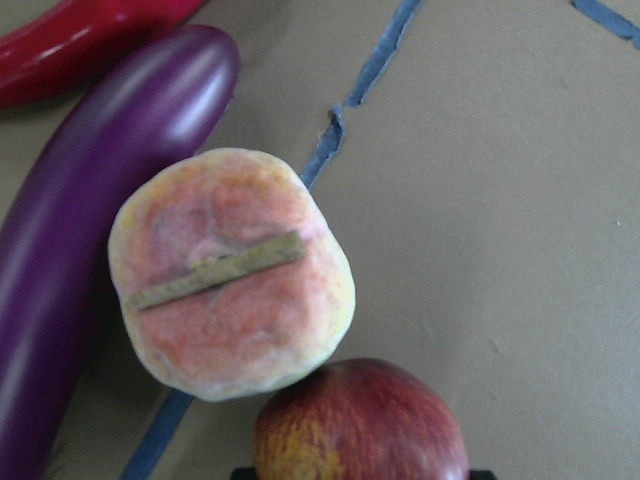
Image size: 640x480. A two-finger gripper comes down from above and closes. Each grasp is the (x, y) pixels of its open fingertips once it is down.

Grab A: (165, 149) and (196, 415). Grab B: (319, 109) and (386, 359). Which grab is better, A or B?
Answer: A

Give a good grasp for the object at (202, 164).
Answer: [[217, 413], [252, 140]]

